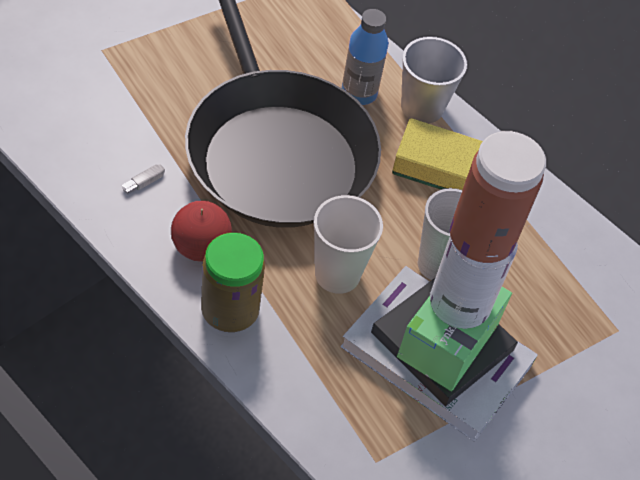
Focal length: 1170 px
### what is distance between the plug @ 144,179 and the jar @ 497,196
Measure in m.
0.53

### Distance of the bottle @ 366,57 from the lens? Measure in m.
1.46

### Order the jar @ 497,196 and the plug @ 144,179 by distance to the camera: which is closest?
jar

